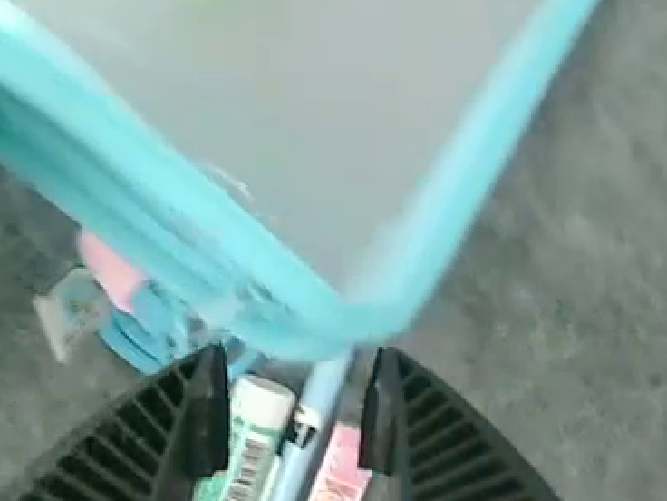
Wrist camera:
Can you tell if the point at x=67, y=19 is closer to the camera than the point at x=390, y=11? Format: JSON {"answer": true}
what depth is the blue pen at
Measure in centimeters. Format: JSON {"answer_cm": 27.1}
